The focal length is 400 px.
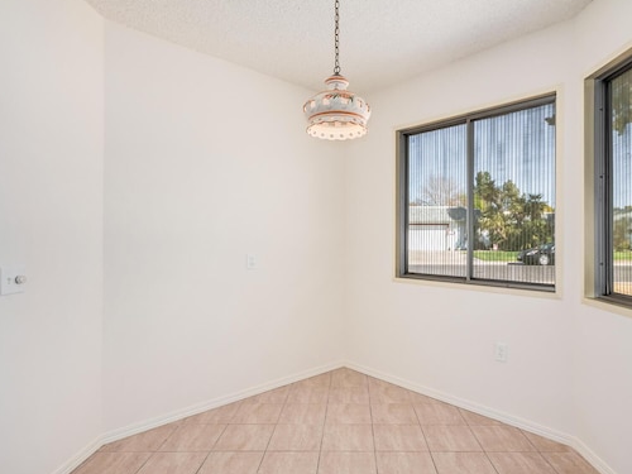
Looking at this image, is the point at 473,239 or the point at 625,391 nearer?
the point at 625,391

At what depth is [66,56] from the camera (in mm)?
2300

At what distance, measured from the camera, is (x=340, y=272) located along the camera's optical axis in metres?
3.82

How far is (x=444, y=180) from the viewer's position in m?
3.19

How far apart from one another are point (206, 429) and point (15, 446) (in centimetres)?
101

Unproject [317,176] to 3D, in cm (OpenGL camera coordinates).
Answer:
(3, 55, -366)

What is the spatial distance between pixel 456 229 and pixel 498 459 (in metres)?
1.61

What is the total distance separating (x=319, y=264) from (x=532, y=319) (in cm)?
184

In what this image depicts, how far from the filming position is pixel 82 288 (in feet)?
7.86

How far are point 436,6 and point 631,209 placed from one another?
61.6 inches

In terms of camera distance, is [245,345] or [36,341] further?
[245,345]

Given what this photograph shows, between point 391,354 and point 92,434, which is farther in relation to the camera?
point 391,354

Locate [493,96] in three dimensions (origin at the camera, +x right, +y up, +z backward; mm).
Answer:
(1248, 982, -2710)

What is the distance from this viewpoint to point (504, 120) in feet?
9.04

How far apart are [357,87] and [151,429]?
10.1 ft

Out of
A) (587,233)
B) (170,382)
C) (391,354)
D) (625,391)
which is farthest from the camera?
(391,354)

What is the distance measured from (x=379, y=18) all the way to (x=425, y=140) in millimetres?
1186

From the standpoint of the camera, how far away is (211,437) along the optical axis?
8.37 feet

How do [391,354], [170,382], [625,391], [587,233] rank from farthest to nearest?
[391,354], [170,382], [587,233], [625,391]

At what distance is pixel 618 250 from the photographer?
2103mm

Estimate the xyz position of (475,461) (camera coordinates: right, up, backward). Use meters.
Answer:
(0.90, -1.27, -2.17)

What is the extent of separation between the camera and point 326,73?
129 inches

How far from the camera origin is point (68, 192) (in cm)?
231
